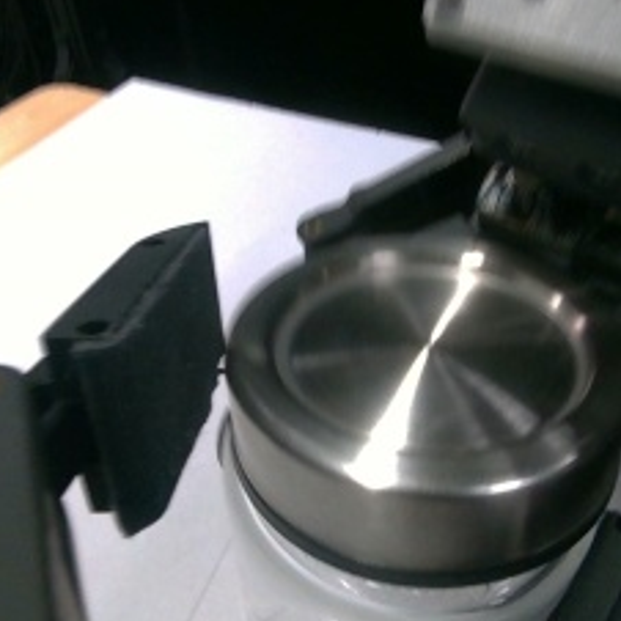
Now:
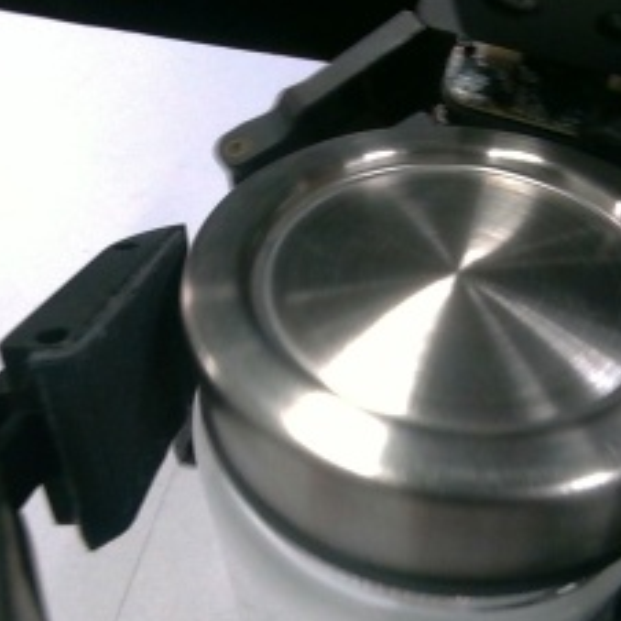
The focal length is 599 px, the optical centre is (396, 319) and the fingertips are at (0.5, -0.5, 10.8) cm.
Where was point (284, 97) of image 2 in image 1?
[353, 195]
